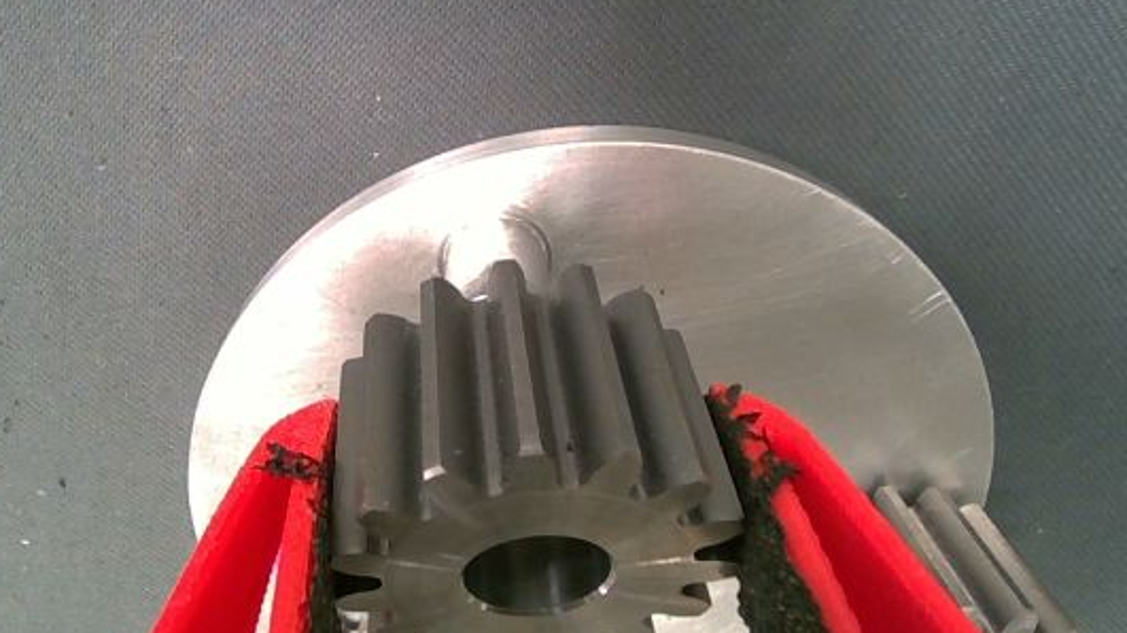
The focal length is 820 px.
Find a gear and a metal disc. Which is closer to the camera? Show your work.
Gear: at (535, 489), depth ~ 7.5 cm
Metal disc: at (799, 302), depth ~ 12.3 cm
Depths: 7.5 < 12.3
Closer: gear
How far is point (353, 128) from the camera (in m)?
0.126
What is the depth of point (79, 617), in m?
0.165
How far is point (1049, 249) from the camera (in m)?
0.136
